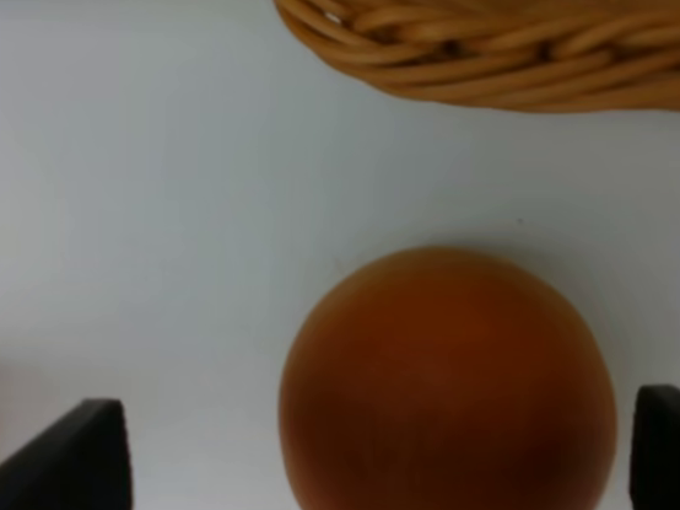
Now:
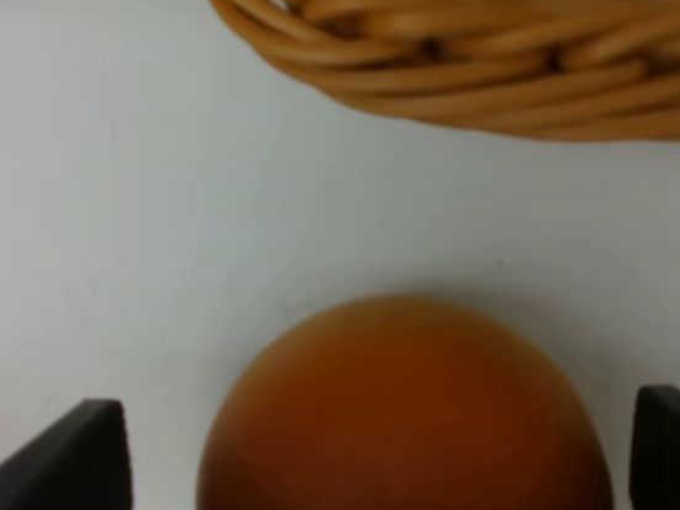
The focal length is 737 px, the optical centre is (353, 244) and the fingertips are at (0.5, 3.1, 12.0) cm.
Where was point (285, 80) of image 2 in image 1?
[339, 76]
